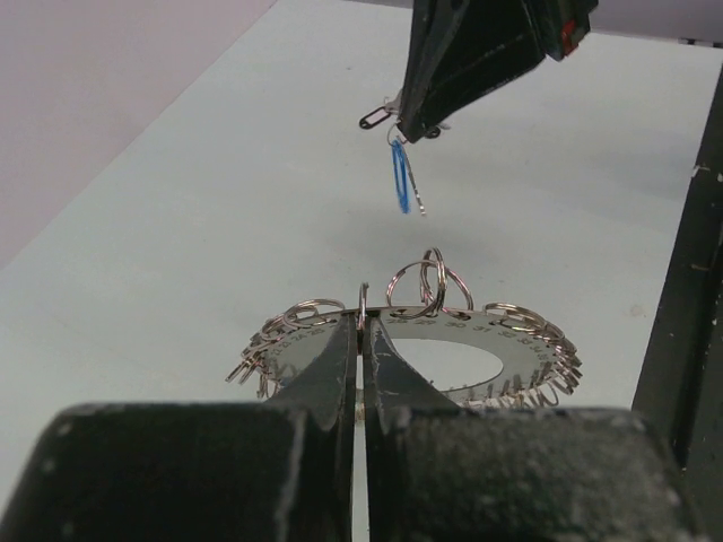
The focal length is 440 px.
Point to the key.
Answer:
(401,177)

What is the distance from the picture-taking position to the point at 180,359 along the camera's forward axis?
438 millimetres

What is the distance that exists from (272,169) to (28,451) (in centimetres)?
39.0

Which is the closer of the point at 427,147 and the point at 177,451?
the point at 177,451

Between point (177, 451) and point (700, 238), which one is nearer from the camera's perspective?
point (177, 451)

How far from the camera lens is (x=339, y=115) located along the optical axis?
0.60 meters

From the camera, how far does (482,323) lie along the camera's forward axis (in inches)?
5.87

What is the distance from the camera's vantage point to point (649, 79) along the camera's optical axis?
543 millimetres

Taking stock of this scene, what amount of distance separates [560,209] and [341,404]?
17.61 inches

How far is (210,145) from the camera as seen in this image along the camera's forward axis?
60.7 centimetres

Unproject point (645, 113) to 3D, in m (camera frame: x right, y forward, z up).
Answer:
(0.330, 0.514, 0.190)

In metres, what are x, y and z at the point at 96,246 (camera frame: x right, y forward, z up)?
(-0.331, 0.539, 0.034)

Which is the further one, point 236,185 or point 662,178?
point 236,185

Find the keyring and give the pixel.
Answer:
[507, 338]

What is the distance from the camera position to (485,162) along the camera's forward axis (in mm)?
513

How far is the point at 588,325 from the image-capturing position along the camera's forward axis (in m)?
0.39

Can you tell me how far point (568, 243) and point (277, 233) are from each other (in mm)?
312

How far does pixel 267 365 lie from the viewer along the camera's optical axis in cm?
18.9

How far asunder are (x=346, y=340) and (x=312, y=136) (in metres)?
0.51
